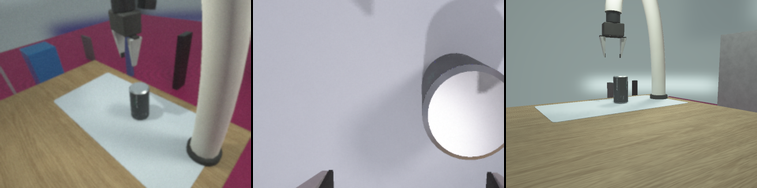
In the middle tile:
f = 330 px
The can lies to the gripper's right.
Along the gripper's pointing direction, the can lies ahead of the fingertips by 8 cm.
